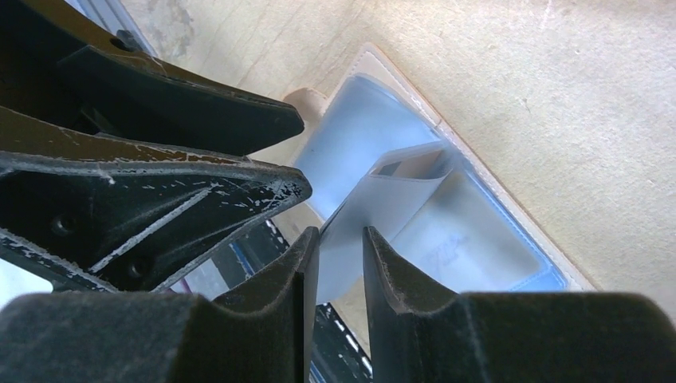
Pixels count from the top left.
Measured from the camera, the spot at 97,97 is 13.9 centimetres away.
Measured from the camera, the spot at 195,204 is 12.2 centimetres away.
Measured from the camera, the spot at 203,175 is 11.5 centimetres away.
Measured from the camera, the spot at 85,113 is 14.4 centimetres away.
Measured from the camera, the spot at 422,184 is 15.3 centimetres away.
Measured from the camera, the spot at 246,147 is 16.7 centimetres away.
